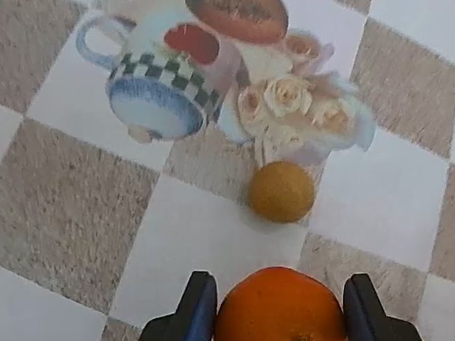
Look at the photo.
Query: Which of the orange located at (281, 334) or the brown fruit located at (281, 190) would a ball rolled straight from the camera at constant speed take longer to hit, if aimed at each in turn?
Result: the brown fruit
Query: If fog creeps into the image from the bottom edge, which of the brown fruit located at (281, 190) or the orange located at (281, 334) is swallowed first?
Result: the orange
